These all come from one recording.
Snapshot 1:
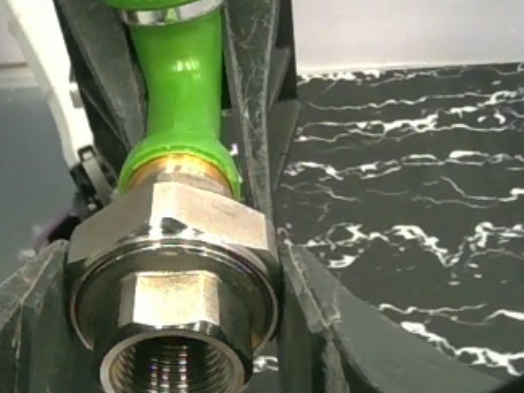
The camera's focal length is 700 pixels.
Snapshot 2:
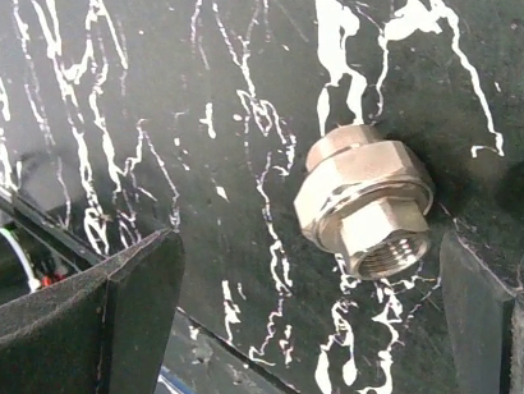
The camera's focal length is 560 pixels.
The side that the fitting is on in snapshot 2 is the right.
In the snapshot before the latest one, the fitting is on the left.
